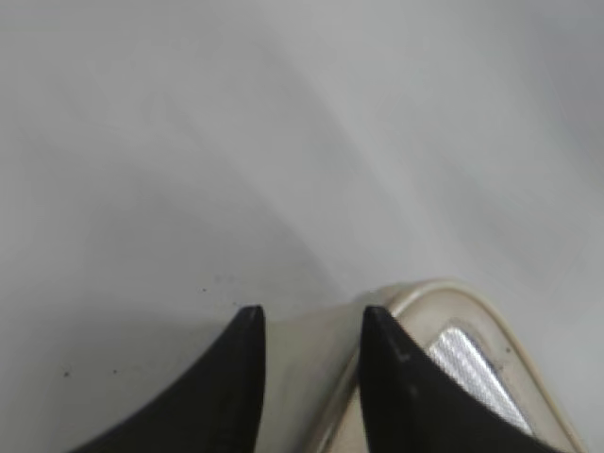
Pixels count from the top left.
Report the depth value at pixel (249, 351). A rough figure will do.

10 centimeters or so.

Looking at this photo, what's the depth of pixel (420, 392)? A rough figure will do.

8 centimeters, roughly.

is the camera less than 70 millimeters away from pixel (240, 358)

nope

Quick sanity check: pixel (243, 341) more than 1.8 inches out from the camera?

yep

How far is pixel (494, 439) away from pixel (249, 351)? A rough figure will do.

About 5 centimeters.

